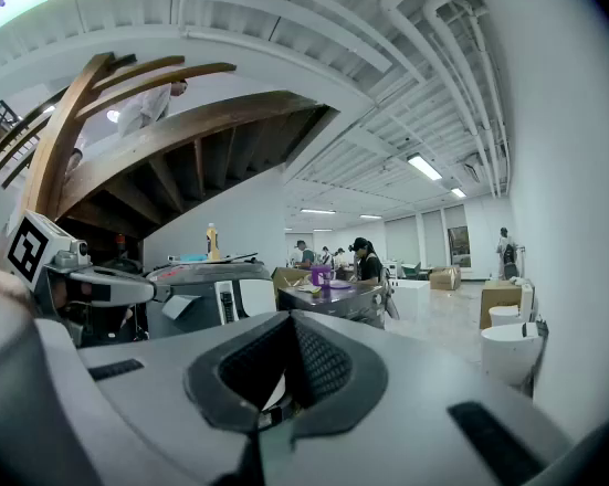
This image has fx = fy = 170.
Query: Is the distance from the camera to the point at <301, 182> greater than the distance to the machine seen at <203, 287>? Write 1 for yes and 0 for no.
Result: 1
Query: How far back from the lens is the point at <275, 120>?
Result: 117.6 cm
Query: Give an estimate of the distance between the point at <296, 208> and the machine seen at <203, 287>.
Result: 416.6 cm
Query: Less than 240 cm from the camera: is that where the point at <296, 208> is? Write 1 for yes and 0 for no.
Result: 0
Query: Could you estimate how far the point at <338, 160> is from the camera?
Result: 259.4 cm
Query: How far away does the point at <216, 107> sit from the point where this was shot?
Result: 72.3 cm
